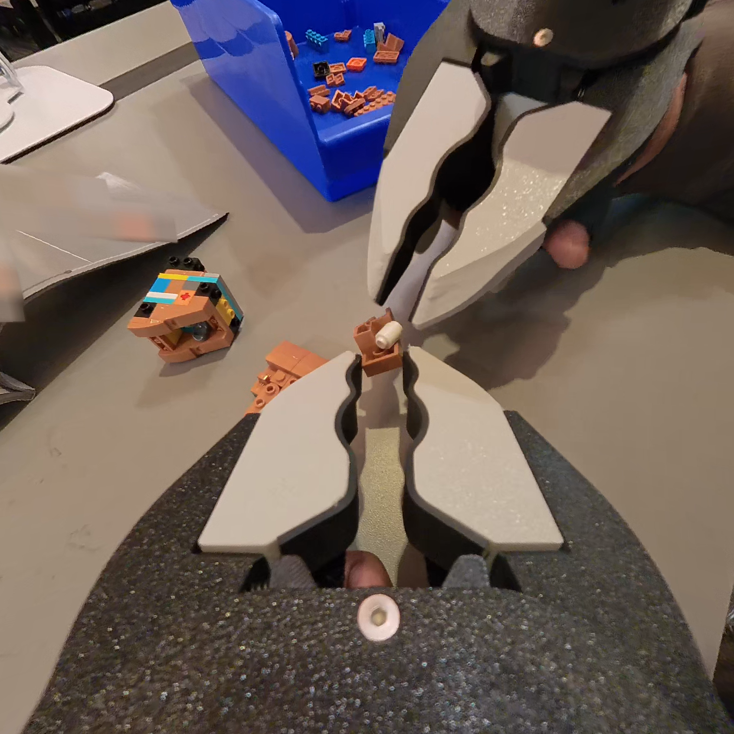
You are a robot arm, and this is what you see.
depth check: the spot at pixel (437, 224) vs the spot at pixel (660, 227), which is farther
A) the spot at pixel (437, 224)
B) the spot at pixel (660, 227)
B)
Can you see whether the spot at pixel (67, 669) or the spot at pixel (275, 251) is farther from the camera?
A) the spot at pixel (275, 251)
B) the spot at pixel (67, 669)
A)
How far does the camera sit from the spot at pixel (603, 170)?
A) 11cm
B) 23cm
A)
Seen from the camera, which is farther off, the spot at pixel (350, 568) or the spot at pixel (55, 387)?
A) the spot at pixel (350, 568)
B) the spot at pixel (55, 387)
B)
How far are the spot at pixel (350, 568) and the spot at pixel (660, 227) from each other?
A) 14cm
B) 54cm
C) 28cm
C)
